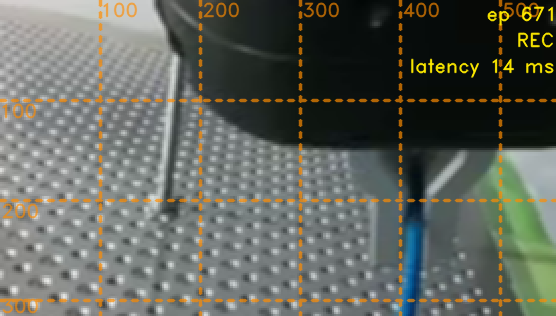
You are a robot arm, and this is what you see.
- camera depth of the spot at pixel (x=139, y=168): 50cm
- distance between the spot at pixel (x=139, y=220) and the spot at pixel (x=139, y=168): 7cm
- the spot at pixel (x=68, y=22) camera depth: 79cm
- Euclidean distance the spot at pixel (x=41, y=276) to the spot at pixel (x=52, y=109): 23cm
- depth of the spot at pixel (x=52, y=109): 57cm
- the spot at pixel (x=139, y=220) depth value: 43cm
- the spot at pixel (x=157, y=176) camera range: 49cm
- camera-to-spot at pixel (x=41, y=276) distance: 37cm
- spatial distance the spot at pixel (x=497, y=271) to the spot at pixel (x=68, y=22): 50cm
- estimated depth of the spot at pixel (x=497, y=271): 45cm
